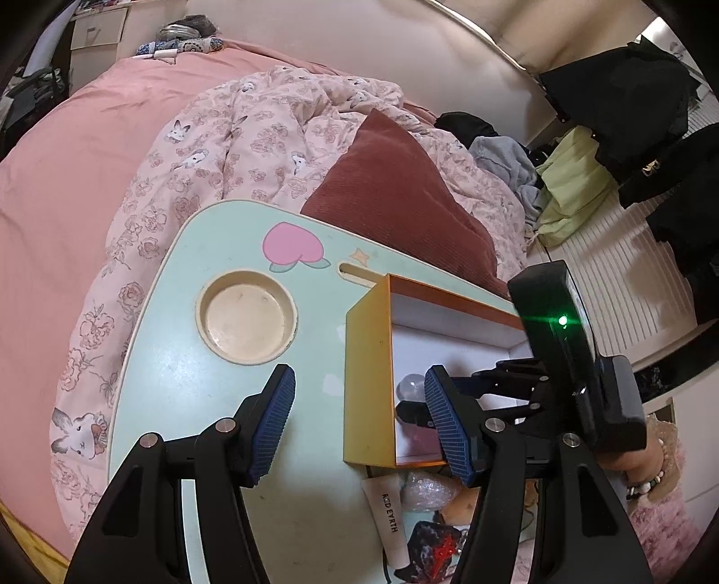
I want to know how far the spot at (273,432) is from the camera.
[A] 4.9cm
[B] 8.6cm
B
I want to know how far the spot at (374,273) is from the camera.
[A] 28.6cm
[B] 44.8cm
A
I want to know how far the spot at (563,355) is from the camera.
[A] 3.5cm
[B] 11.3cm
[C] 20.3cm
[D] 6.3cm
B
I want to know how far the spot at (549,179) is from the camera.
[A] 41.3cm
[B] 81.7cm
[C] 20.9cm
B
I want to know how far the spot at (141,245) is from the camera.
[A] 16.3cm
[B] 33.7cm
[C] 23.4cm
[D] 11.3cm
C
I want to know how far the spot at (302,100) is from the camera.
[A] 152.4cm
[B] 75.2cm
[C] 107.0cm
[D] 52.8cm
D
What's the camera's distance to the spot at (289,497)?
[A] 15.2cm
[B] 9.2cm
A
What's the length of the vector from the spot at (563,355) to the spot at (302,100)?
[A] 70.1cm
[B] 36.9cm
A
